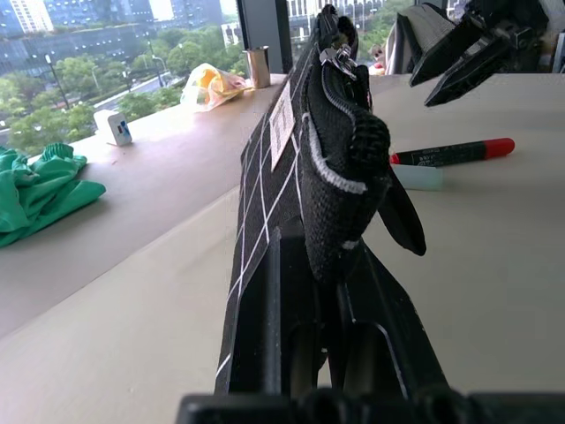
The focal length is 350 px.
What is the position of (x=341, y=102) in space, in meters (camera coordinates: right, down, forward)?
(0.013, -0.024, 0.074)

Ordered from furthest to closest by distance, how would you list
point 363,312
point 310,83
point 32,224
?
point 32,224
point 310,83
point 363,312

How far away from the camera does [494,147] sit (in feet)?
1.03

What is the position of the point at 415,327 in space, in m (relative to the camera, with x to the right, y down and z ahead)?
(0.023, 0.020, 0.061)

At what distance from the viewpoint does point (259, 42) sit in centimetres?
113.1

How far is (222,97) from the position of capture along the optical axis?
2.181 ft

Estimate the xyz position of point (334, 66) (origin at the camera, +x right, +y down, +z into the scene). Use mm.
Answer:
(15, -42, 99)

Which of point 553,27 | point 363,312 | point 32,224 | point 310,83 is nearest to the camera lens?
point 363,312

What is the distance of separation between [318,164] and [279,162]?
80mm

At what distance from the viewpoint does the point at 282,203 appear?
0.406 feet

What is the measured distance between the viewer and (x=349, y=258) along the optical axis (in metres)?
0.06

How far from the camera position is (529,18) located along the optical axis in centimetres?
24.4

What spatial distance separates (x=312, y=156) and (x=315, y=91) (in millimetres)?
31

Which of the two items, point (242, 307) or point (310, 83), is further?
point (310, 83)

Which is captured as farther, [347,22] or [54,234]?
[54,234]

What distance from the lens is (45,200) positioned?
364mm

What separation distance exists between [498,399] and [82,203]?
424mm

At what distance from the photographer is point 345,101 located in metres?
0.07

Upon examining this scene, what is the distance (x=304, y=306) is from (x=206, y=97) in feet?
2.18

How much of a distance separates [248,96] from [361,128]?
2.304 feet

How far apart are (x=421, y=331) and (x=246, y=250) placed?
87 mm

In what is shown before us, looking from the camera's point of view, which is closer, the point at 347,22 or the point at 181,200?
the point at 347,22

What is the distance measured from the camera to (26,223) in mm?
334
